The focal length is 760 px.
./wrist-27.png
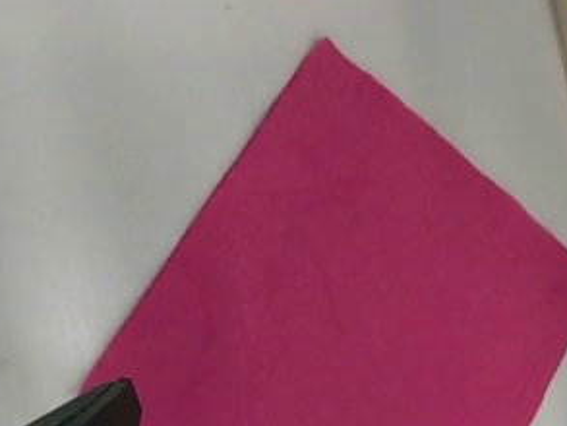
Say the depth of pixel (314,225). Roughly 35.6 cm.
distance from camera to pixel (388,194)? It's 37.1 cm away.
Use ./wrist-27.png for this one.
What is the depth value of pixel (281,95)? About 36.1 cm.
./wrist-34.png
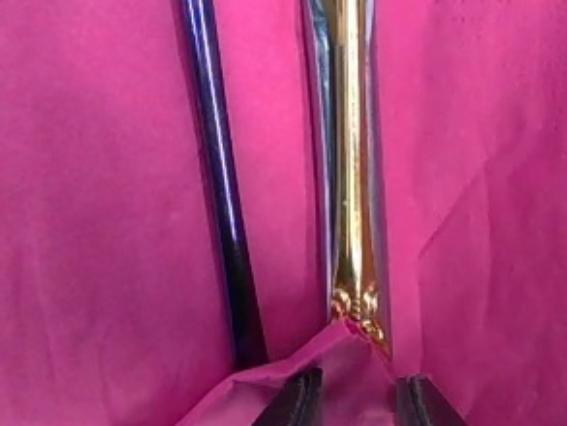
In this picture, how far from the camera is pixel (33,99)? 12.3 cm, roughly.
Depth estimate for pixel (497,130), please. Roughly 14.8 cm from the viewpoint.
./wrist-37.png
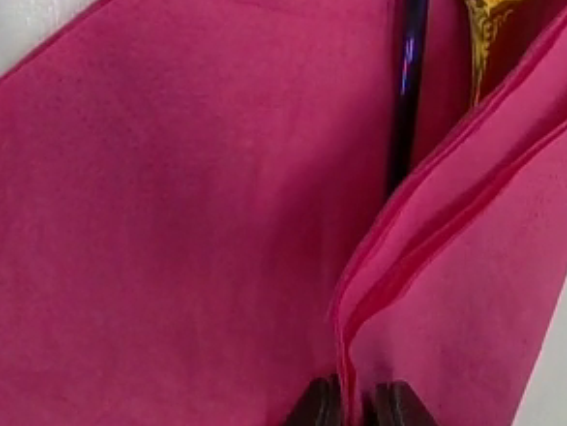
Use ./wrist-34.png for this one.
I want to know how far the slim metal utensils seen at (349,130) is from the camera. Close to 14.0 cm.
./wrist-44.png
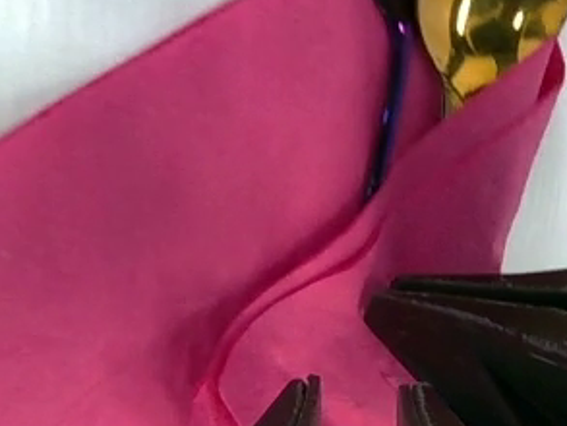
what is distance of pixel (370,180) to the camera Estimated at 20.4 cm.
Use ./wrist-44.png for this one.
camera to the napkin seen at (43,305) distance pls Close to 17.8 cm.
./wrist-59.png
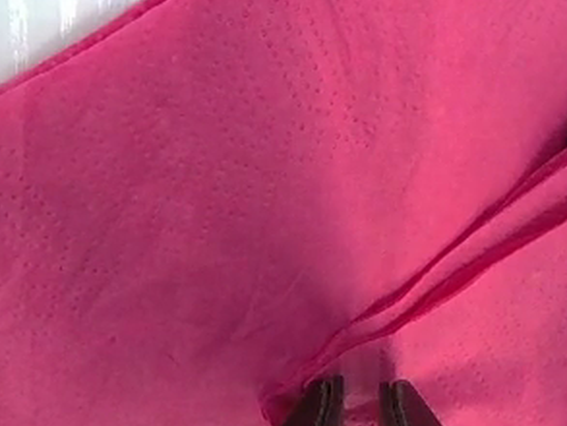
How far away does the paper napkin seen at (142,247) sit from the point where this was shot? 12.3 cm.
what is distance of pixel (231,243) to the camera Approximately 12.8 cm.
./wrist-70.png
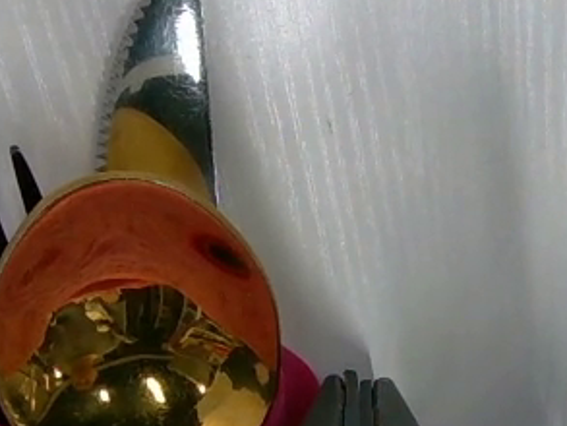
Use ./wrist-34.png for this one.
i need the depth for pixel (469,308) It's about 15.4 cm away.
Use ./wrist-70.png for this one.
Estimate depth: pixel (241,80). Approximately 12.9 cm.
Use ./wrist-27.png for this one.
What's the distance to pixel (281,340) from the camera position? About 34.5 cm from the camera.
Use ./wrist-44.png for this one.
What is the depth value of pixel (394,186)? Maybe 20.4 cm.
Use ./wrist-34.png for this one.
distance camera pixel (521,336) 15.1 cm from the camera.
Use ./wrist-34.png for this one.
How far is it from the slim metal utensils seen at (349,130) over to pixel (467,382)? About 5.9 cm.
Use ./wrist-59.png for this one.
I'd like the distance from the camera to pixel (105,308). About 12.5 cm from the camera.
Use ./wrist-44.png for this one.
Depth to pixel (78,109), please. It's roughly 17.2 cm from the lens.
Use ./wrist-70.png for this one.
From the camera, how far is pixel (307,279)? 14.2 cm.
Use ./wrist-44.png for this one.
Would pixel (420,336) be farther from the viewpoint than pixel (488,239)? no
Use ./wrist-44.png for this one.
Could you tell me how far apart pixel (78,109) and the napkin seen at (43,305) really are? ~4.5 cm
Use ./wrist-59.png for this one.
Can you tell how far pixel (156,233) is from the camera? Pixel (156,233) sits about 12.3 cm away.
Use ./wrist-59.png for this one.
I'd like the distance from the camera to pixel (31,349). Looks like 12.2 cm.
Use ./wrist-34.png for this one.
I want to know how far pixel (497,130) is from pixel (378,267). It's about 3.6 cm.
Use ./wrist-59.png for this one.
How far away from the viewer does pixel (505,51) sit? Its depth is about 13.0 cm.
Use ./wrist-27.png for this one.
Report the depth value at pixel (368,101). Close to 37.4 cm.
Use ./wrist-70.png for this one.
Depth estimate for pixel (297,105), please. Looks like 13.3 cm.
